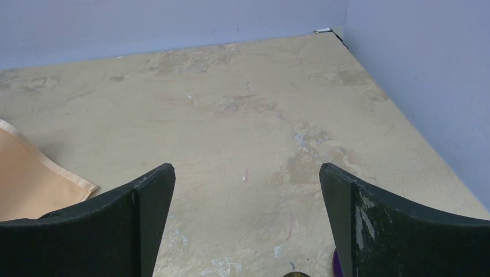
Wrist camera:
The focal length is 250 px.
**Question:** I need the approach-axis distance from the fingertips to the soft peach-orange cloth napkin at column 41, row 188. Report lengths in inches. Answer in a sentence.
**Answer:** I'd say 1.9 in.

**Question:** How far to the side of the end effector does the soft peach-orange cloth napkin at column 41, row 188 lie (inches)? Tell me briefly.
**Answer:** About 8.9 in left.

